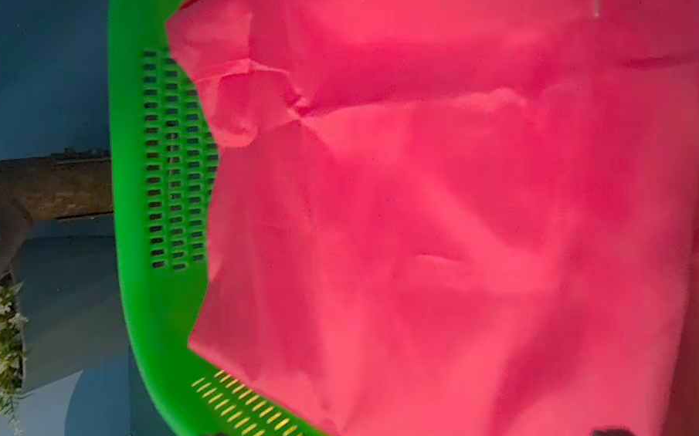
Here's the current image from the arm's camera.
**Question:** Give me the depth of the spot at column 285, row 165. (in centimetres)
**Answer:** 22.9 centimetres

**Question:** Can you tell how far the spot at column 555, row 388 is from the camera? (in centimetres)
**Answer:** 13.8 centimetres

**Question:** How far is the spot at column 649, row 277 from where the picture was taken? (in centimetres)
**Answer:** 11.6 centimetres

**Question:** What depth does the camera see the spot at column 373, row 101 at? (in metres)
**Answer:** 0.168 metres

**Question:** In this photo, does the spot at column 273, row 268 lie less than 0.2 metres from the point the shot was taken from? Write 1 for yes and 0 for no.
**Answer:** 0

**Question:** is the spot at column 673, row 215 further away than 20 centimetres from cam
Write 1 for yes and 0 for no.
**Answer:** 0

